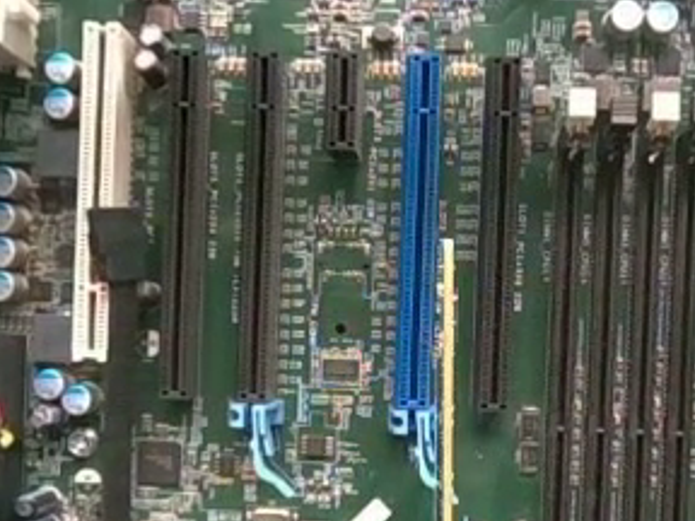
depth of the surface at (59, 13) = 267 mm
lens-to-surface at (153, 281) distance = 258 mm
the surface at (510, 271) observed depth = 248 mm
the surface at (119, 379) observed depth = 247 mm
